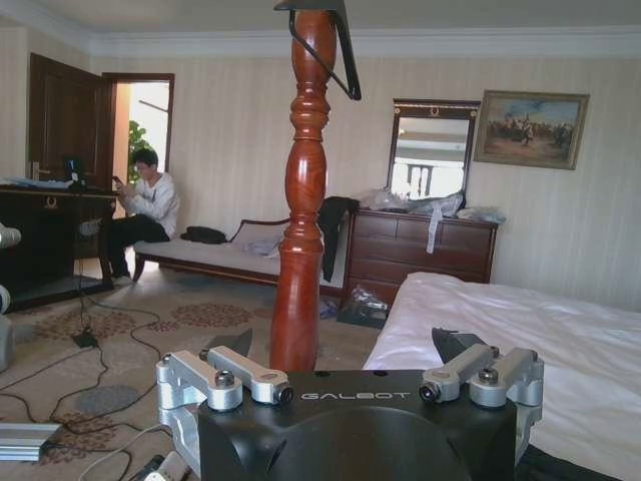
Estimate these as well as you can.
In this picture, how far from the camera is point <75, 27>? Reply in plain English. The camera is separated from point <75, 27> by 4.27 m.
which is nearer, point <233, 143> or point <530, 342>
Reply in plain English. For point <233, 143> versus point <530, 342>, closer to the camera is point <530, 342>.
what depth is point <127, 37> at
Reply in plain English. From where the picture was taken, point <127, 37> is about 4.35 m away.
